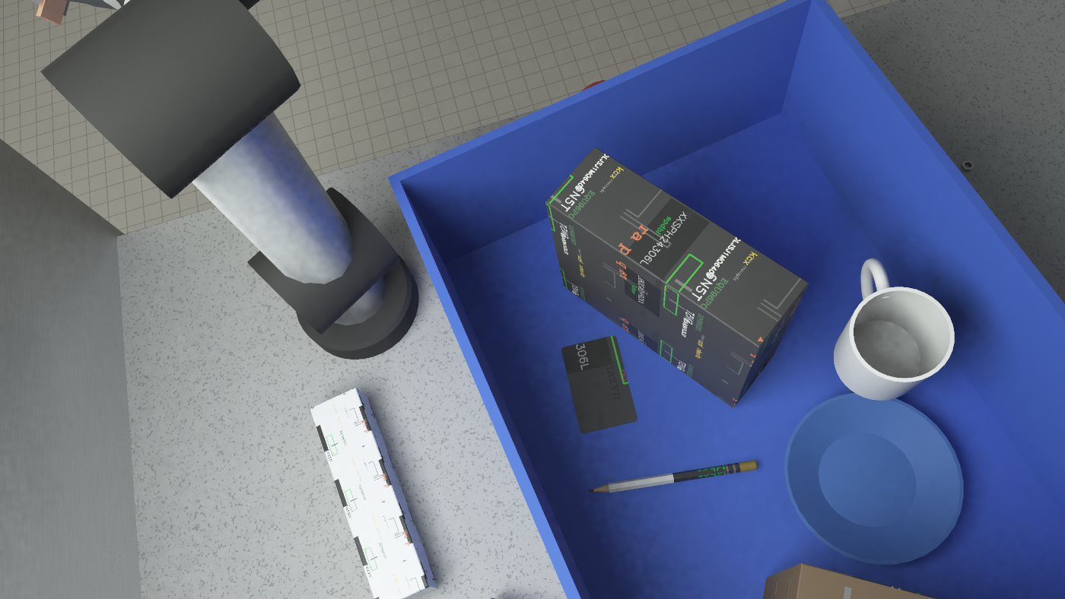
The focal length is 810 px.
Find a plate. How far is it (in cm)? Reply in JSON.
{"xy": [873, 479], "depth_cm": 69.5}
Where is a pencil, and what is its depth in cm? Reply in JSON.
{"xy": [678, 476], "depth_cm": 71.1}
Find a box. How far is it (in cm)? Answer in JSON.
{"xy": [373, 499], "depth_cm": 71.0}
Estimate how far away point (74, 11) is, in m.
2.103
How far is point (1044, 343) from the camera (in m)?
0.595
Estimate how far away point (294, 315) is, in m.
0.829
